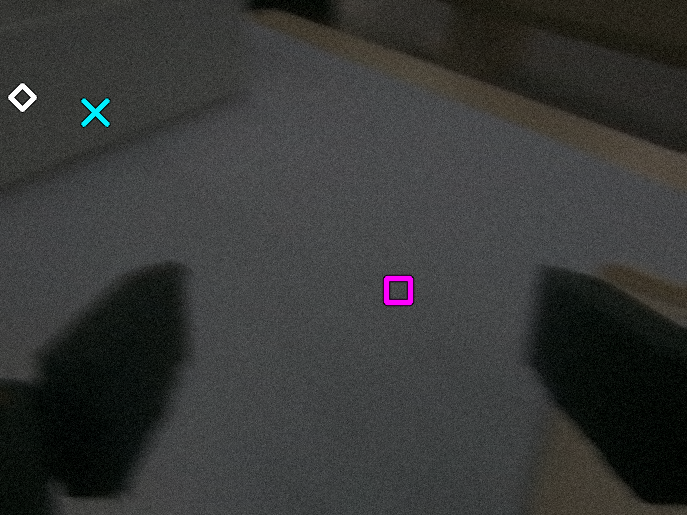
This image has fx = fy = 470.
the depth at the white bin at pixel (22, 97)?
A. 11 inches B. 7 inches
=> A
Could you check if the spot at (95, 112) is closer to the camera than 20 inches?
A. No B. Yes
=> B
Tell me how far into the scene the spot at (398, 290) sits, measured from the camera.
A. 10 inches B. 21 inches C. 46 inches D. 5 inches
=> A
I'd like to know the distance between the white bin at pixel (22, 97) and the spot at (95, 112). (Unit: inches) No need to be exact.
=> 2 inches
